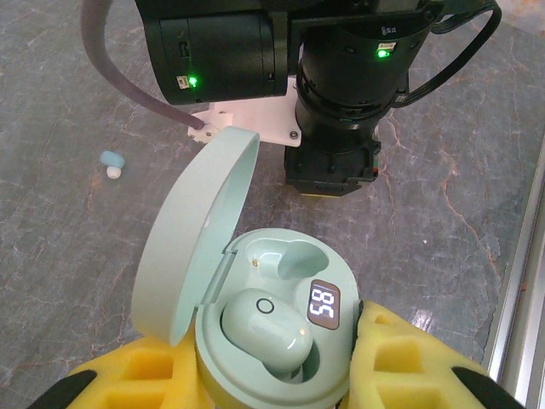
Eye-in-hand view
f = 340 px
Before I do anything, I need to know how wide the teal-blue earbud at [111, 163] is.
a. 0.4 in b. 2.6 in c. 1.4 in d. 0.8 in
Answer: d.
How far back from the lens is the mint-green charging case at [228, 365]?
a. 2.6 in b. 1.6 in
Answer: a.
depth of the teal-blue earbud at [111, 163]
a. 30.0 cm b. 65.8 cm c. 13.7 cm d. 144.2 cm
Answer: a.
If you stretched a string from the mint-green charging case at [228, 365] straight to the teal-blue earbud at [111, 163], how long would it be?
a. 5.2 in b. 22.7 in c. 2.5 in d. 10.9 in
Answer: d.
